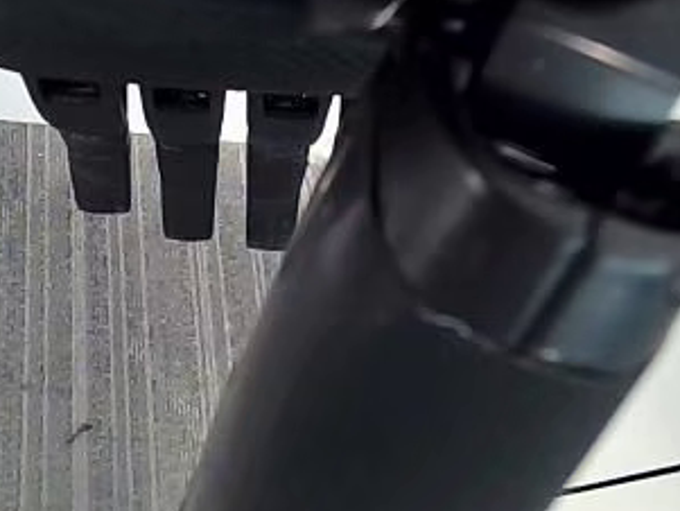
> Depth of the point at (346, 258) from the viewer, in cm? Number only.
6.2
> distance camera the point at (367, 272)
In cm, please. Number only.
6.0
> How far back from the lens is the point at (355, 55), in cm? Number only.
7.4
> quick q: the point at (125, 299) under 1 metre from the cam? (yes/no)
yes
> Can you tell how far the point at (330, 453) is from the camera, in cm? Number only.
6.8
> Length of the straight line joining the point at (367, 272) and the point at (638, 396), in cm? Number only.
39.1
